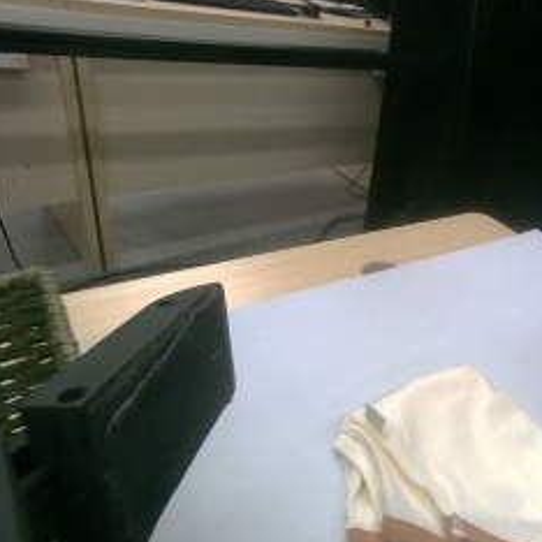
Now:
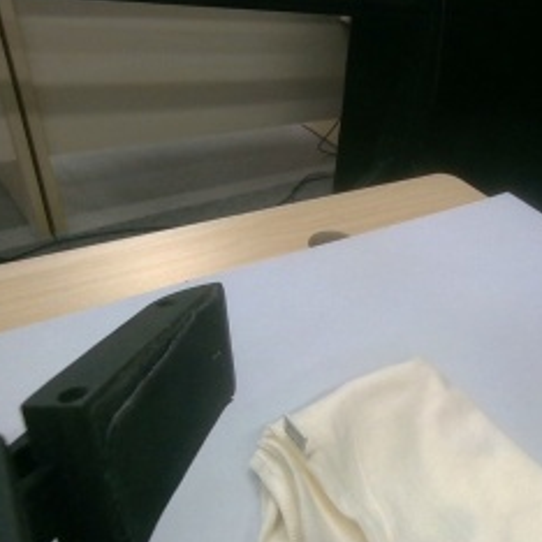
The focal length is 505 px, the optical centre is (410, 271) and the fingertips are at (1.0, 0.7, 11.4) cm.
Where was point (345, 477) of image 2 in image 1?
[414, 455]
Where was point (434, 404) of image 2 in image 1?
[484, 402]
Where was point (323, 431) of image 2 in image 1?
[396, 418]
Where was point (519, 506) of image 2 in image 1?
out of view
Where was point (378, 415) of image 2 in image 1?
[438, 409]
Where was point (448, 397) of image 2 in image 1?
[495, 397]
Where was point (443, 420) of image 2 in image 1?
[492, 415]
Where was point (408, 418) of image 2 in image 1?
[463, 412]
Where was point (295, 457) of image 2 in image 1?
[374, 438]
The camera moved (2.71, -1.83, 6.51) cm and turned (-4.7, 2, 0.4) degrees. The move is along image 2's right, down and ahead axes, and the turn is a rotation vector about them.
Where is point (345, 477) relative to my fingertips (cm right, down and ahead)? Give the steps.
Match in image 1: (414, 455)
Lens distortion: small
Corrected for the turn = (414, 455) rotated by (4.7, -2, -0.4) degrees = (398, 409)
Disparity in y = 409 - 477 = -68 px
Pixels from centre = 409 - 271 = 138 px
Depth = (focal length · move down - pixels from centre · move ahead) / disparity = (505 · (-1.83) - 138 · 6.51) / (-68) = (-924.15 - 898.38) / (-68) = -1822.53 / (-68) = 26.8 cm
Right of the camera = (x - centre x) · depth / focal length = (345 - 410) · 26.8 / 505 = -3.4 cm
Down from the camera = (y - centre y) · depth / focal length = (477 - 271) · 26.8 / 505 = 10.9 cm
From the fingertips = (right, down, depth) - fingertips = (-3.4, 10.9, 26.8) - (1.0, 0.7, 11.4) = (-4.4, 10.2, 15.4) cm
Would closing now pinch that exact spot? no
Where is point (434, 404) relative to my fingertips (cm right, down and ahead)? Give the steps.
Match in image 1: (484, 402)
Lens distortion: small
Corrected for the turn = (484, 402) rotated by (4.7, -2, -0.4) degrees = (466, 358)
Disparity in y = 358 - 404 = -46 px
Pixels from centre = 358 - 271 = 87 px
Depth = (focal length · move down - pixels from centre · move ahead) / disparity = (505 · (-1.83) - 87 · 6.51) / (-46) = (-924.15 - 566.37) / (-46) = -1490.52 / (-46) = 32.4 cm
Right of the camera = (x - centre x) · depth / focal length = (434 - 410) · 32.4 / 505 = 1.5 cm
Down from the camera = (y - centre y) · depth / focal length = (404 - 271) · 32.4 / 505 = 8.5 cm
From the fingertips = (right, down, depth) - fingertips = (1.5, 8.5, 32.4) - (1.0, 0.7, 11.4) = (0.5, 7.8, 21.0) cm
Would closing now pinch that exact spot? no
